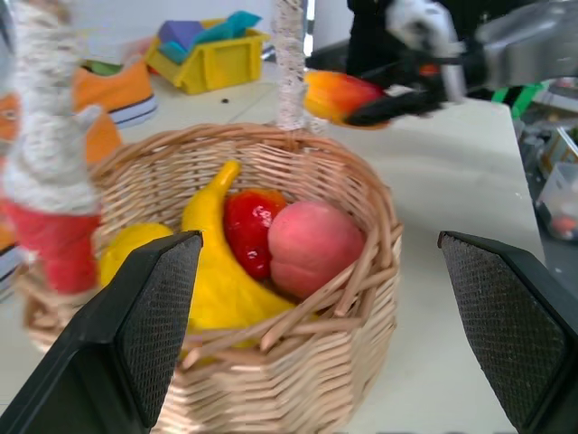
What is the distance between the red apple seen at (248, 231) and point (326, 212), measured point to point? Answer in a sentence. As the crow flies, the red apple seen at (248, 231) to point (326, 212) is 6.0 centimetres.
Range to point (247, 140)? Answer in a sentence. From where the picture was taken, point (247, 140) is about 27.4 centimetres away.
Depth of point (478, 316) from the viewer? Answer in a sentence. Judging by eye, point (478, 316) is 8.4 centimetres from the camera.
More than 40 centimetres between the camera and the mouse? I don't see a mouse.
